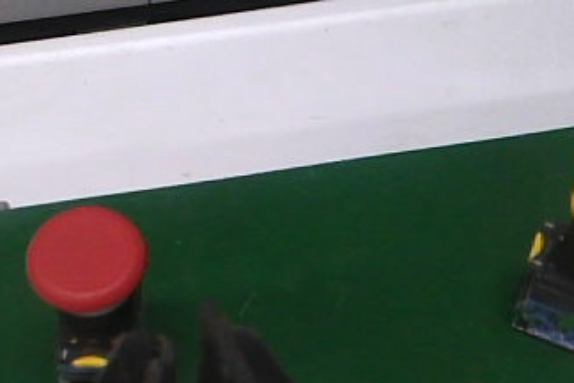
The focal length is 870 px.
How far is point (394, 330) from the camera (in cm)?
33.9
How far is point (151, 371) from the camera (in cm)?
10.5
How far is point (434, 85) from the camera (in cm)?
50.0
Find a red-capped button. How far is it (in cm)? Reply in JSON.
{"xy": [87, 254], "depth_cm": 28.7}
